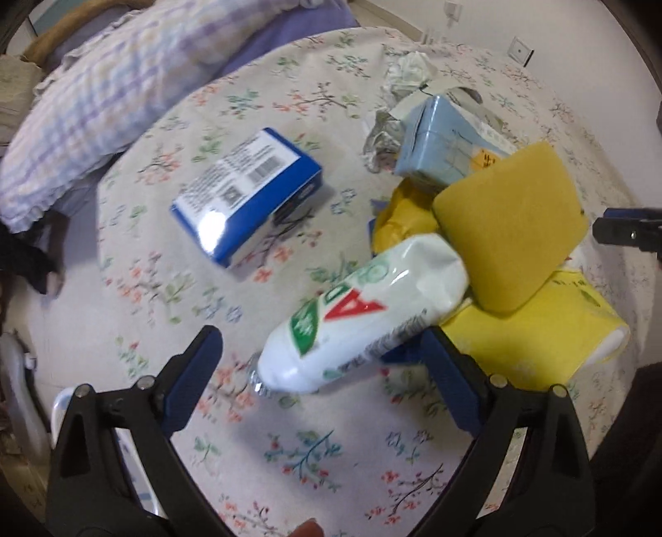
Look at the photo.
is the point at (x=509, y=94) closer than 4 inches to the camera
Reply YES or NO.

NO

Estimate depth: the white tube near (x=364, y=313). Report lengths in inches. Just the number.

3.9

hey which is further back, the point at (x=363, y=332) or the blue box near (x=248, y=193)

blue box near (x=248, y=193)

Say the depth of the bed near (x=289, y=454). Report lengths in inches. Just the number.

4.8

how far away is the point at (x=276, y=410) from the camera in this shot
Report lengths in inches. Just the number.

5.2

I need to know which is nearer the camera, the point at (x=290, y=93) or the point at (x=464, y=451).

point at (x=464, y=451)

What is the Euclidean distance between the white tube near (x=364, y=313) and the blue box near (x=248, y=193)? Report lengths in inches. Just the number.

4.0

